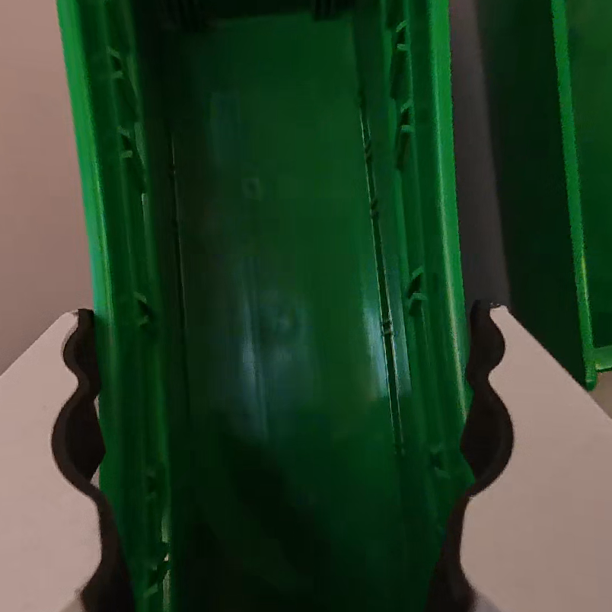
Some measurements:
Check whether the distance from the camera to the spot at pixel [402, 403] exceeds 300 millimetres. No
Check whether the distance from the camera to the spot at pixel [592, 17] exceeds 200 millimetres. Yes
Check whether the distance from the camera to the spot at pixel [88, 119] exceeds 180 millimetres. No
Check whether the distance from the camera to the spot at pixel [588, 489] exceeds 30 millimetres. Yes
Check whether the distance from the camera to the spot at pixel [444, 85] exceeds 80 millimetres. Yes
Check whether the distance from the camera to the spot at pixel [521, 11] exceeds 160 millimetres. Yes
